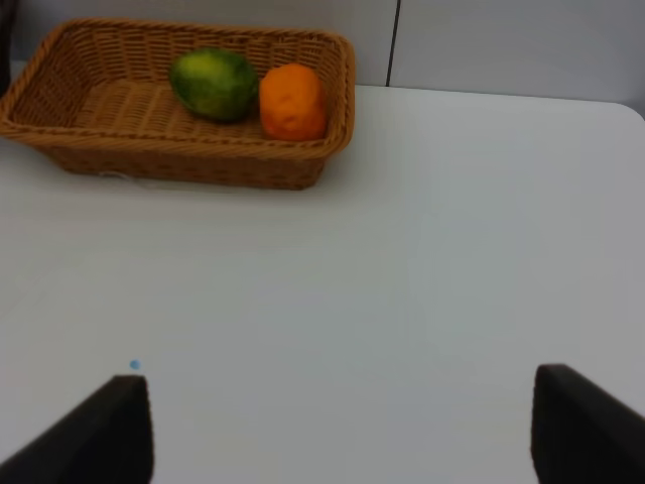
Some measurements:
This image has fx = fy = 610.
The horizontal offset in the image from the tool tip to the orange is 27 mm left.
